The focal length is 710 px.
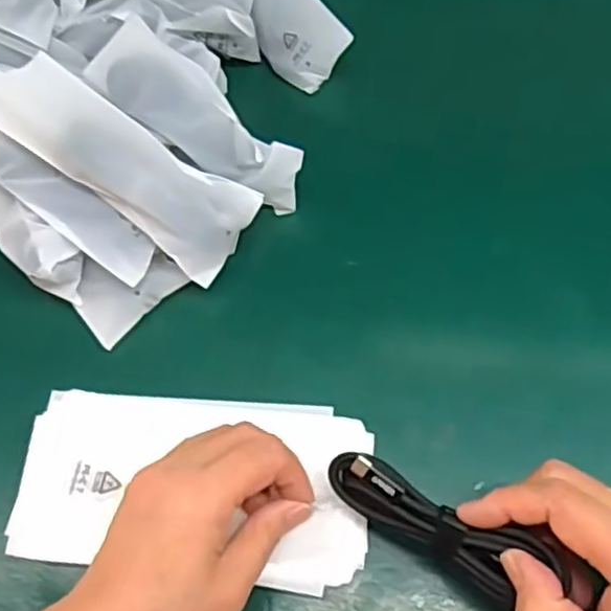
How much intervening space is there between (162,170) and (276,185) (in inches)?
2.80

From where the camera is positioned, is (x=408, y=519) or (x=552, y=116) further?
(x=552, y=116)

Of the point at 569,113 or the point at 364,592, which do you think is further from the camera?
the point at 569,113

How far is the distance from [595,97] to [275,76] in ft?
0.76

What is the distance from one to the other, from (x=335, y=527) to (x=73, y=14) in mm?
362

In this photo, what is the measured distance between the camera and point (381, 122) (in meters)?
0.51

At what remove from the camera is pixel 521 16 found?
1.780 feet

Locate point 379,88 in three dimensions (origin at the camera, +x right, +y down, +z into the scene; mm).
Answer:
(55, -162, 525)

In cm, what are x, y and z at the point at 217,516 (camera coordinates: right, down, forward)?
(-3.7, 8.8, 30.2)

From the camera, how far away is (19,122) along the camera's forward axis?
39.2 centimetres

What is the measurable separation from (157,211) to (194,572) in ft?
0.64

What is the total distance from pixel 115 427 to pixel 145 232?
10.9 centimetres

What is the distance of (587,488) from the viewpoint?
30.5 centimetres

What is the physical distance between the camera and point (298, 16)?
478 millimetres

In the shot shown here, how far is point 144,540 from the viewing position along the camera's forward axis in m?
0.30

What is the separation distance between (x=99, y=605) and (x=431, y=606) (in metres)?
0.16

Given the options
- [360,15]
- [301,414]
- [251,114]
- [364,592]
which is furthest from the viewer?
[360,15]

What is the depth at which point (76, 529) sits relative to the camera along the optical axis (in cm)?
37.2

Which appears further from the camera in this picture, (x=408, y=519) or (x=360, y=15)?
(x=360, y=15)

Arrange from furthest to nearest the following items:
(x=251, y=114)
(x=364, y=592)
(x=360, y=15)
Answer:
1. (x=360, y=15)
2. (x=251, y=114)
3. (x=364, y=592)

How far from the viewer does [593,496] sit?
301 millimetres

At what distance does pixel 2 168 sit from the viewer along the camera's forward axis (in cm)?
40.6

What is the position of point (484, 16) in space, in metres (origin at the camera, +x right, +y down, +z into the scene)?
(0.140, -0.226, 0.546)
